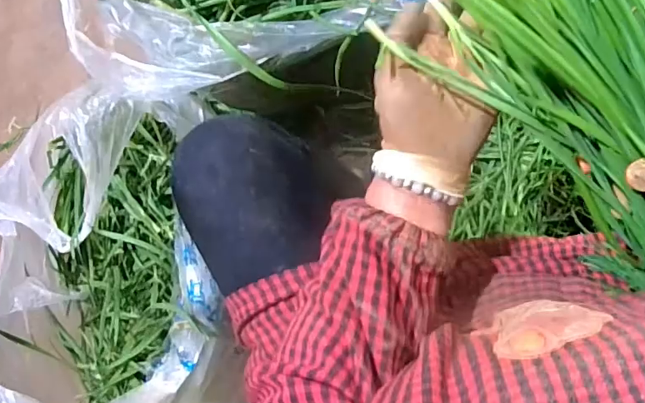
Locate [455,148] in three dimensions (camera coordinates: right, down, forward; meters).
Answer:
(0.091, -0.037, 0.344)

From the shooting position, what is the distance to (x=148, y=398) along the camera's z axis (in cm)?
57.4

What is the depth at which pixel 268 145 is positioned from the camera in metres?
0.461

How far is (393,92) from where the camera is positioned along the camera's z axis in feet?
1.112

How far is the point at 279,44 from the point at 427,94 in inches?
7.62

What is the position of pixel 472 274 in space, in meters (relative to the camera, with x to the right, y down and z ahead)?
(0.131, 0.064, 0.432)

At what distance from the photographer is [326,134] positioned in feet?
2.697

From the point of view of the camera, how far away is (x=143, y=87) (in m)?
0.499

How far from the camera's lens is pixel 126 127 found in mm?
616

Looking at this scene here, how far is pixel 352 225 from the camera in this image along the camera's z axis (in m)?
0.338

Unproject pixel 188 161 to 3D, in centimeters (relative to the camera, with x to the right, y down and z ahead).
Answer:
(-11.9, -3.5, 43.9)

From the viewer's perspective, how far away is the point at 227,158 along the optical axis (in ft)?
1.426

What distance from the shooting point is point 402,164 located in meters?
0.344
